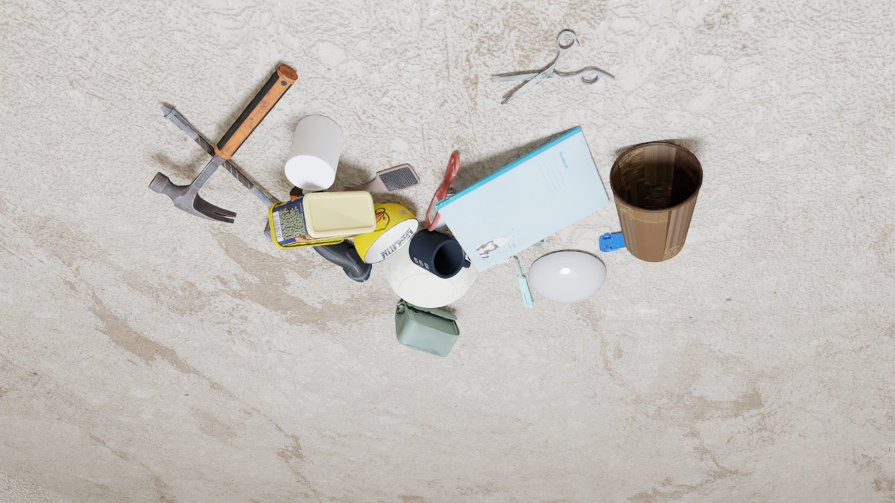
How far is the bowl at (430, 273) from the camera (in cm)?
124.4
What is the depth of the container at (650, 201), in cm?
101.8
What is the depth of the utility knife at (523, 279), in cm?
127.6
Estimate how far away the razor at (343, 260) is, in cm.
120.6
